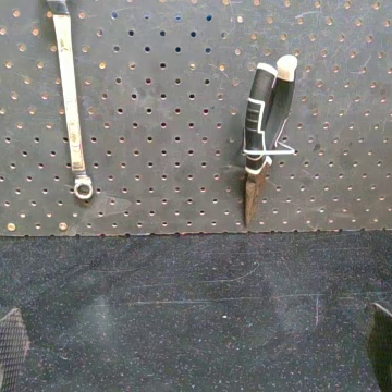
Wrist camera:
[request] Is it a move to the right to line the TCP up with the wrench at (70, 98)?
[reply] No.
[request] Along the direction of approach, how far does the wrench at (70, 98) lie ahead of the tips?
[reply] 9.3 inches.
